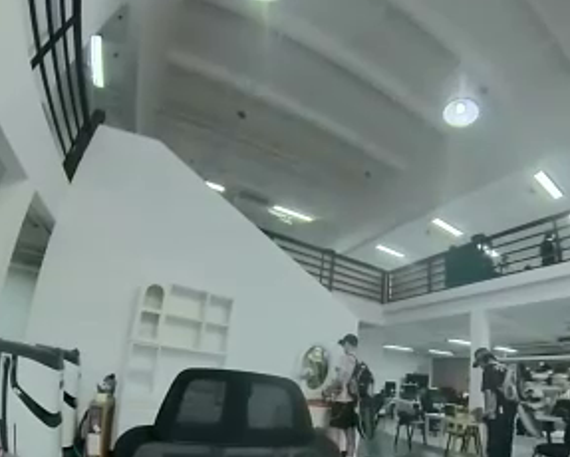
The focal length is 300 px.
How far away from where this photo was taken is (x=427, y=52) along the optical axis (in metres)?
5.223

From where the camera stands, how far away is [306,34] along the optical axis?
5589mm

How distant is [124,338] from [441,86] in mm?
6900

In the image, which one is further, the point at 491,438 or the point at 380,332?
the point at 380,332

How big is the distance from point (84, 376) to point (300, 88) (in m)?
6.242

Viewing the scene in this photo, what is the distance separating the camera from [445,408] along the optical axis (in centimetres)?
469.7

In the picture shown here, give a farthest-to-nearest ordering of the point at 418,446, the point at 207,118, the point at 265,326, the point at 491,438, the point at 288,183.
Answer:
the point at 288,183 → the point at 207,118 → the point at 418,446 → the point at 265,326 → the point at 491,438

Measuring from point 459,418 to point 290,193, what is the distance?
685.4 centimetres

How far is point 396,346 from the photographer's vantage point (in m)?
6.306

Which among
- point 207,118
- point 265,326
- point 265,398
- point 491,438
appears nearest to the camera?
point 265,398

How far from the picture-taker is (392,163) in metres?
7.350

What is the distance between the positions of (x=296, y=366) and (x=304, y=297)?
1.037 metres

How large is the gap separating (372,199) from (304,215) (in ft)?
6.631

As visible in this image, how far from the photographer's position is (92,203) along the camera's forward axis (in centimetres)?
372.2

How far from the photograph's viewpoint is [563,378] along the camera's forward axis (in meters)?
2.816

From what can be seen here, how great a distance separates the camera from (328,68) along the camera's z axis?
237.76 inches

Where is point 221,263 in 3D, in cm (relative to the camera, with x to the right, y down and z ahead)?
(-83.2, 43.4, 400.7)

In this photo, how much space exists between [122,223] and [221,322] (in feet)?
5.670

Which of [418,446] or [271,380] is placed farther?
[418,446]

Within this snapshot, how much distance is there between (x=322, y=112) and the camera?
22.430 feet

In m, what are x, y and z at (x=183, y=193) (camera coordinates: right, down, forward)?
(-1.355, -0.487, 4.214)

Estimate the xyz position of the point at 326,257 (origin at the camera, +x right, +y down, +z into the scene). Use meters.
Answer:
(0.947, 0.647, 6.954)

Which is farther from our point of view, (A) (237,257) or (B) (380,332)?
(B) (380,332)
